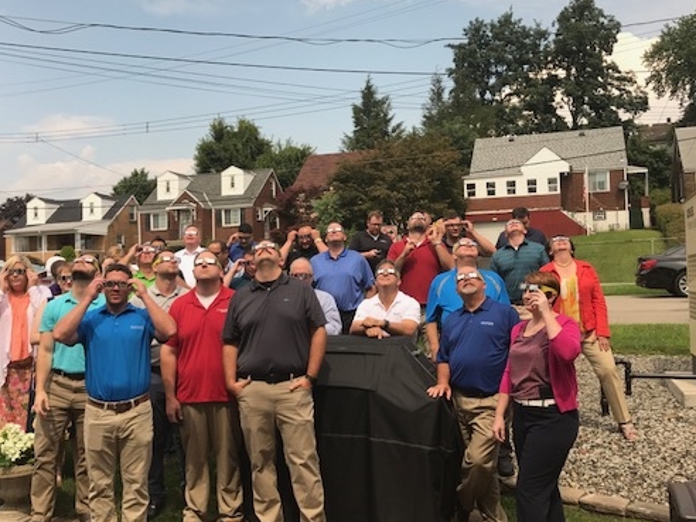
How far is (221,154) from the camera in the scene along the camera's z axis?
70.5 metres

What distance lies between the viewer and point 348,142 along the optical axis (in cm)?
6712

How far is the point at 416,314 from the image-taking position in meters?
5.46

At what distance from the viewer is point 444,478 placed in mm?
4592

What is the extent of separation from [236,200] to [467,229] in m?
48.4

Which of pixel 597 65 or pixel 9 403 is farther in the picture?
pixel 597 65

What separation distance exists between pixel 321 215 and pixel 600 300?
3578 centimetres

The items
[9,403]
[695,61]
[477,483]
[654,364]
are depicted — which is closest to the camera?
[477,483]

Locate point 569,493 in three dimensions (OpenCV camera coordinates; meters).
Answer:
(1.56, 1.63, 5.14)

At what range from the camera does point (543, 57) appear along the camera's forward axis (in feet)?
242

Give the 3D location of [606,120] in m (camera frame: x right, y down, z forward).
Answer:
(24.54, -13.33, 69.16)

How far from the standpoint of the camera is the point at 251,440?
4.75 m

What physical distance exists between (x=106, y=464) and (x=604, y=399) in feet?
15.1

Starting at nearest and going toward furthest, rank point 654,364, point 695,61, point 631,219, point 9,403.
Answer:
point 9,403, point 654,364, point 631,219, point 695,61

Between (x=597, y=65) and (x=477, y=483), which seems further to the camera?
(x=597, y=65)

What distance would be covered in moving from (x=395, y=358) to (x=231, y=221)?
5036 centimetres

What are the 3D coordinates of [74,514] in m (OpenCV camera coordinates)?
(-2.11, 1.95, 5.52)

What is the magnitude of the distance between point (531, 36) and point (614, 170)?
31.0 m

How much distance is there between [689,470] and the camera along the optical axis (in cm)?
556

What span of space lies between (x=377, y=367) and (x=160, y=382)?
179cm

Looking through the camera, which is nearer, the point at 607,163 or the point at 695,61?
the point at 607,163

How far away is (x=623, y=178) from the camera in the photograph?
48975 mm

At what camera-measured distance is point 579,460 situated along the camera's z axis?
19.2 feet
